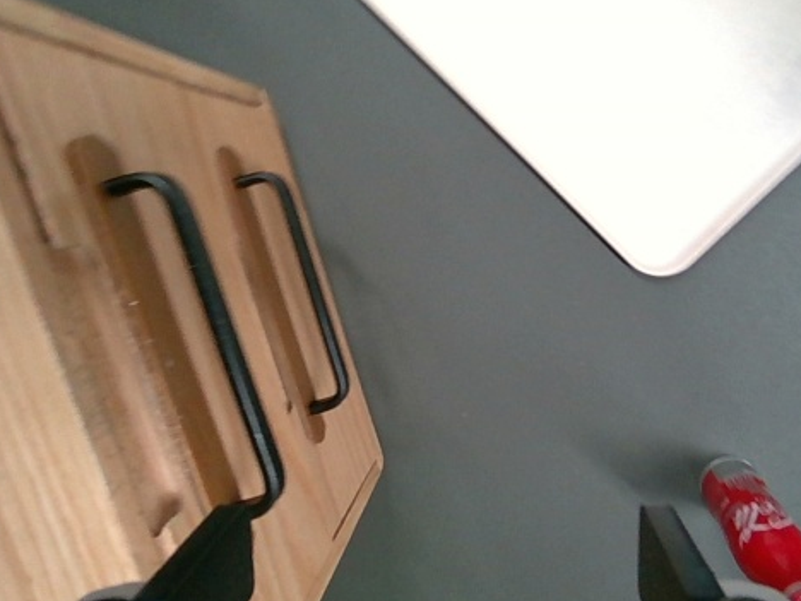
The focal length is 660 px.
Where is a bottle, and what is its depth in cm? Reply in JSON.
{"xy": [769, 547], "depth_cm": 46.3}
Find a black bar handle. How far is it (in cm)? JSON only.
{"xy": [320, 406], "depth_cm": 45.2}
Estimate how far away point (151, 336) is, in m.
0.29
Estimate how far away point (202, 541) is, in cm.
12.4
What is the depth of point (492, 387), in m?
0.58
